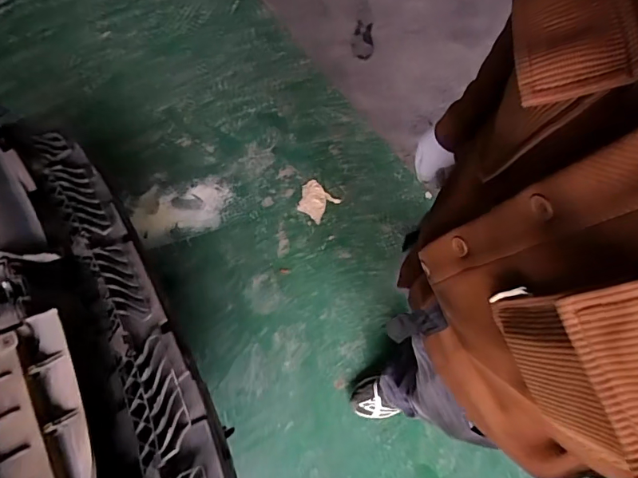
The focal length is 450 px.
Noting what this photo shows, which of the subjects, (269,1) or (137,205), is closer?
(137,205)

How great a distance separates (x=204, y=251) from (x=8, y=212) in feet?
2.355

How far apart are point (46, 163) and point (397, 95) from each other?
1218 mm

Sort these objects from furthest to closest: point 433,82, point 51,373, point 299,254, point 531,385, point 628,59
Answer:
point 433,82 → point 299,254 → point 51,373 → point 531,385 → point 628,59

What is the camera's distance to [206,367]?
140.6 cm

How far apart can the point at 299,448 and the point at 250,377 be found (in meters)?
0.242

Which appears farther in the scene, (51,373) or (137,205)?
(137,205)

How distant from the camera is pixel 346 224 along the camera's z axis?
154.8cm

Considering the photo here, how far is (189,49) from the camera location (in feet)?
6.025

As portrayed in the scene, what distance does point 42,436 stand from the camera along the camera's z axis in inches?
26.64

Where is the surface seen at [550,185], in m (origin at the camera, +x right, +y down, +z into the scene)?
(0.129, -0.030, 0.250)

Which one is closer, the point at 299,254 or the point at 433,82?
the point at 299,254

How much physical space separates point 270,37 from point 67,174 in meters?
1.136

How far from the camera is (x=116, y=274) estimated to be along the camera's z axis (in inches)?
36.96

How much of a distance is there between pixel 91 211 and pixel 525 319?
0.950 metres

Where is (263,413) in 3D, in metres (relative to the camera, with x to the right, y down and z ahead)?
(-0.159, 0.500, 1.356)

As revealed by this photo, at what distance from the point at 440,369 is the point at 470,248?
265mm

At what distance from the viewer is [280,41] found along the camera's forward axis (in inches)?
72.29

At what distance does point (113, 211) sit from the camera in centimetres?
101.1

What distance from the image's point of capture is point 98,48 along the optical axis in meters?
1.882

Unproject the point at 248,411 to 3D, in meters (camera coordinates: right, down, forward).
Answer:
(-0.204, 0.495, 1.362)

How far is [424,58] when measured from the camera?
1761 millimetres

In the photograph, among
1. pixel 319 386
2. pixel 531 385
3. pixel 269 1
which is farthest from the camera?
pixel 269 1
